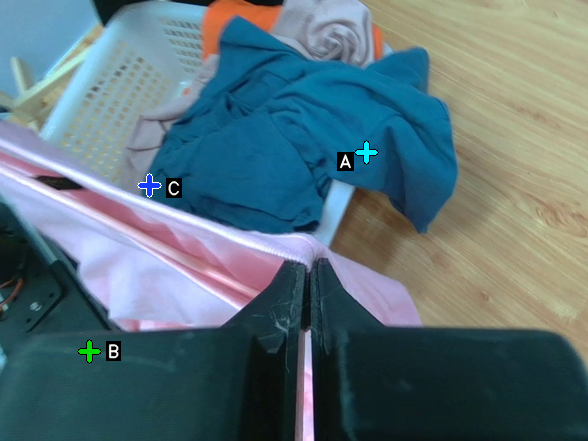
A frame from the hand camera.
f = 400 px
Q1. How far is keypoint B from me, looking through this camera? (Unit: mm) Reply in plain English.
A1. 34mm from the camera.

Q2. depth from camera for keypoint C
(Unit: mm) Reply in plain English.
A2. The depth is 467mm.

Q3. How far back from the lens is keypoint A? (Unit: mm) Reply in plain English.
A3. Looks like 293mm.

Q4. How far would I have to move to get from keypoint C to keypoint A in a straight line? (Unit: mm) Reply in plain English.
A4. I get 283mm.

